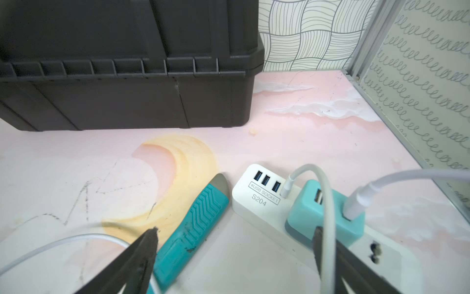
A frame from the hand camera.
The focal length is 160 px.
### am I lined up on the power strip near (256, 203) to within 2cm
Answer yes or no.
No

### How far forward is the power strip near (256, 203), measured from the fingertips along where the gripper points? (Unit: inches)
2.5

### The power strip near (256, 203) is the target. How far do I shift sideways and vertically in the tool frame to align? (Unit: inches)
right 0.9, down 1.5

